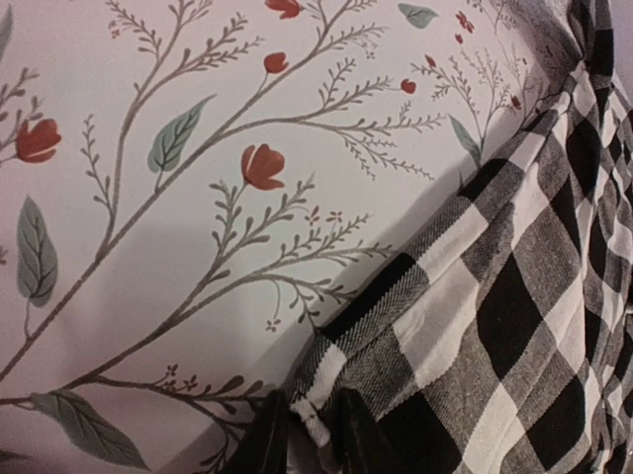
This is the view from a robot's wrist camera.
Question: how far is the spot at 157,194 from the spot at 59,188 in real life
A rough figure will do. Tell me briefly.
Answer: The spot at 59,188 and the spot at 157,194 are 3 centimetres apart.

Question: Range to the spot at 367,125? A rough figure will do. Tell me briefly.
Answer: The camera is separated from the spot at 367,125 by 12 centimetres.

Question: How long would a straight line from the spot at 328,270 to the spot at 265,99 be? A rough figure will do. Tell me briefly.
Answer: The distance separating the spot at 328,270 and the spot at 265,99 is roughly 6 centimetres.

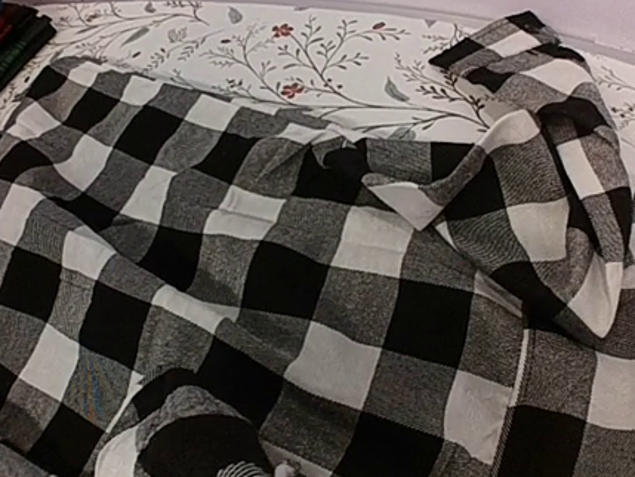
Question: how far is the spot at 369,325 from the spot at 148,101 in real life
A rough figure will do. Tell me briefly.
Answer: The spot at 148,101 and the spot at 369,325 are 23 centimetres apart.

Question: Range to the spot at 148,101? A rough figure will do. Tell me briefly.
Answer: The camera is separated from the spot at 148,101 by 35 centimetres.

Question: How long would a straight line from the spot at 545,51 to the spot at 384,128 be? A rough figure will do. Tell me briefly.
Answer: The distance separating the spot at 545,51 and the spot at 384,128 is roughly 13 centimetres.

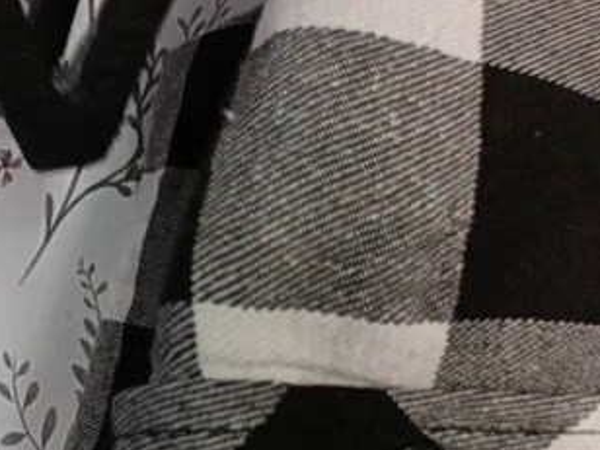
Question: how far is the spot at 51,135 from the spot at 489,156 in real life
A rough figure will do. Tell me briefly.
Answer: The spot at 489,156 and the spot at 51,135 are 7 centimetres apart.

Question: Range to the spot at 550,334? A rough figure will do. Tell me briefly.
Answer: The camera is separated from the spot at 550,334 by 10 centimetres.

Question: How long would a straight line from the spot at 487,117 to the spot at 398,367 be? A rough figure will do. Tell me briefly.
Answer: The distance separating the spot at 487,117 and the spot at 398,367 is roughly 4 centimetres.

